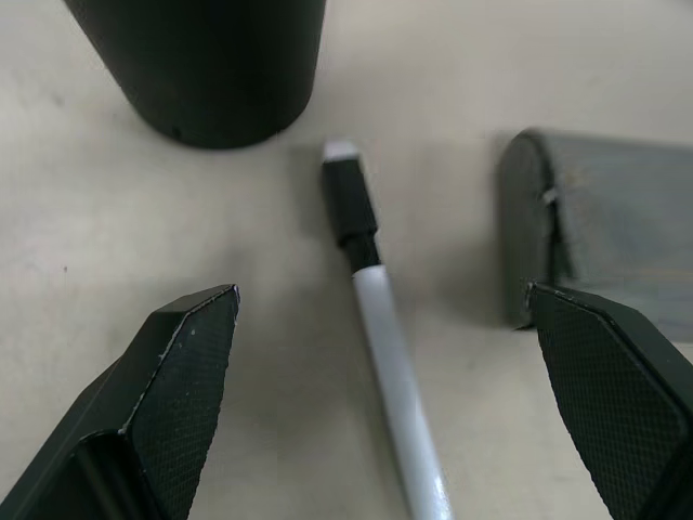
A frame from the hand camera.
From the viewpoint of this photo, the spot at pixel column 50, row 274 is 0.123 meters away.
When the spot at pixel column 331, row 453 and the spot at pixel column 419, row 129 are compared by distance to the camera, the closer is the spot at pixel column 331, row 453.
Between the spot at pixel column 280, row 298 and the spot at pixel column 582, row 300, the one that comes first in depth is the spot at pixel column 582, row 300.
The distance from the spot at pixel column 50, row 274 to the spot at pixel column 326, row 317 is 0.082 meters.
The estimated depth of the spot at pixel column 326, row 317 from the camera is 0.129 meters.
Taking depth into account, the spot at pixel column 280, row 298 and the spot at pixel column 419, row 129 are 0.080 meters apart.
